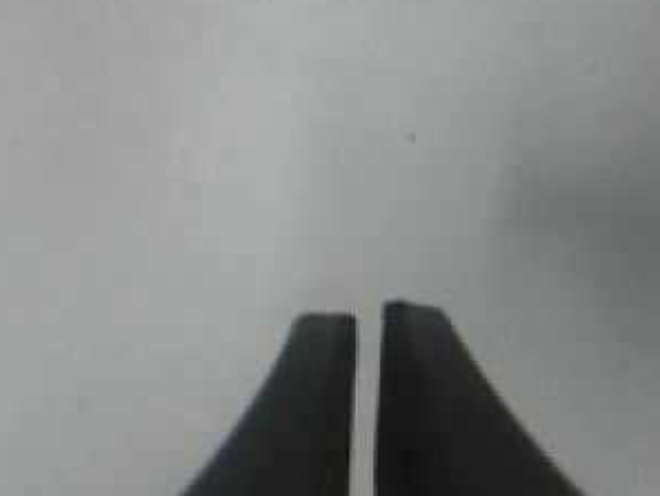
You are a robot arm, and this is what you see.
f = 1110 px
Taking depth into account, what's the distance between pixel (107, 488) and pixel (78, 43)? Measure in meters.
0.075 m
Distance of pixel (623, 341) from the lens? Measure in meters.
0.165 m
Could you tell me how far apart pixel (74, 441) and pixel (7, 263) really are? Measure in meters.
0.031 m
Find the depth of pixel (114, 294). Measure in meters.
0.183 m
